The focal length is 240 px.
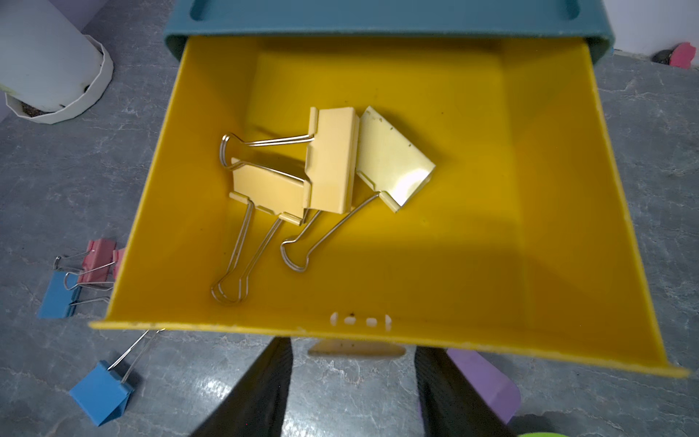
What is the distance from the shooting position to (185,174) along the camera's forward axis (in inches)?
4.33

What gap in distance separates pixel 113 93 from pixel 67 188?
158 millimetres

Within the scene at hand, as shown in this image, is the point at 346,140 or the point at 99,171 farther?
the point at 99,171

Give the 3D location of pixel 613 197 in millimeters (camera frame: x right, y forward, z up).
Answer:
(94, 88, 5)

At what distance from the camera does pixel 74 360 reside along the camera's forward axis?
284mm

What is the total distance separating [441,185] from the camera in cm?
13.8

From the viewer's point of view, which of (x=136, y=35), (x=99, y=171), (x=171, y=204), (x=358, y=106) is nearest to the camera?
(x=171, y=204)

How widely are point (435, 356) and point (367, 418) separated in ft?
0.745

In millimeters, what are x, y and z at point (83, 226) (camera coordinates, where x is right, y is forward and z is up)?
(-364, 334, -18)

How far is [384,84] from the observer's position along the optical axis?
153 mm

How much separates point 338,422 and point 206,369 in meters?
0.153

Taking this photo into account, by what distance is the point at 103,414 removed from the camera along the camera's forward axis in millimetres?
248

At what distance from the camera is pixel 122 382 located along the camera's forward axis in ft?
0.860

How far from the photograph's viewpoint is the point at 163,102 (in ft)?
1.275

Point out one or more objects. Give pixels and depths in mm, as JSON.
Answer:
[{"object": "yellow clips", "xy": [333, 159], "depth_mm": 128}, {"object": "open yellow drawer", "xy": [567, 189], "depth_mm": 108}]

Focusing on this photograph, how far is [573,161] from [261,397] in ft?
0.479

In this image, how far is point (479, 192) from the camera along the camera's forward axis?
136 millimetres

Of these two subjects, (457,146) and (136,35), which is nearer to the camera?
(457,146)
